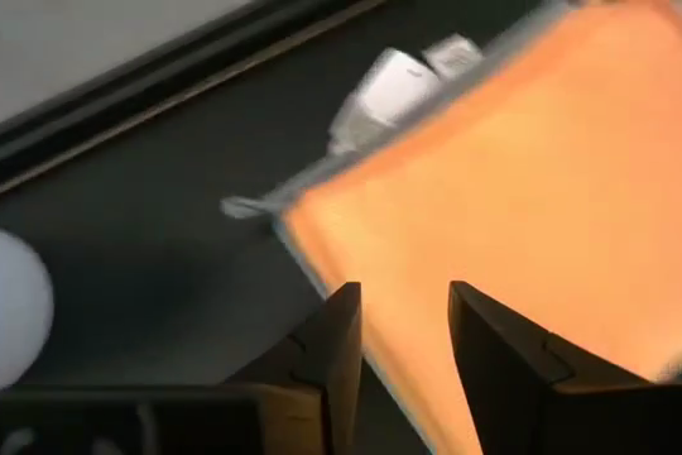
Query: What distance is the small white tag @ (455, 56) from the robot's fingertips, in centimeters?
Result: 17.2 centimeters
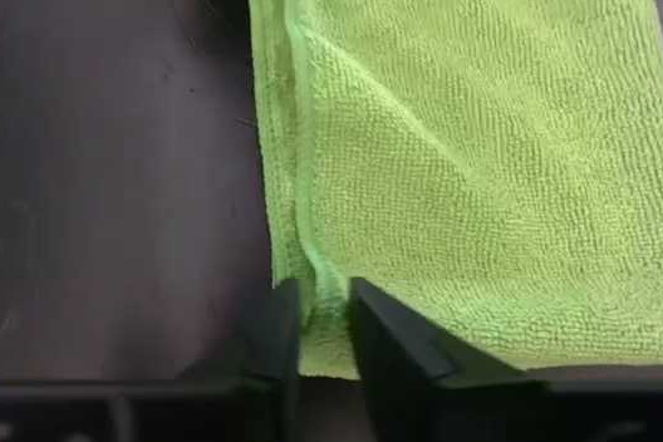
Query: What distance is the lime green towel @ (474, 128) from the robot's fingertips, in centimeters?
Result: 8.0 centimeters
